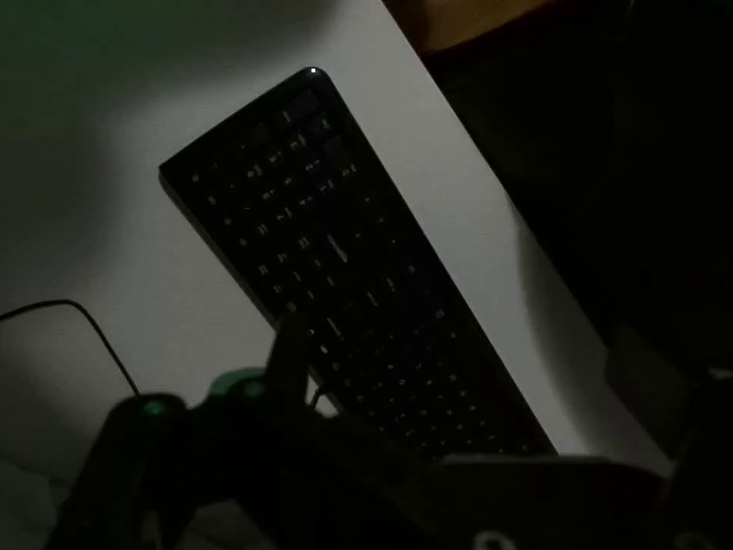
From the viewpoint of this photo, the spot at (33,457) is 0.485 m away.
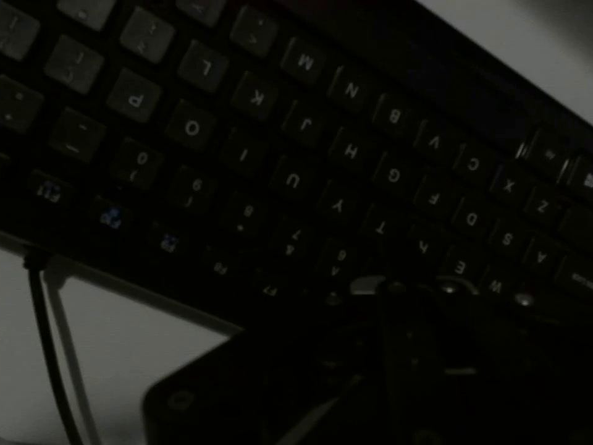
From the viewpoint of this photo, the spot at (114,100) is 0.144 m away.
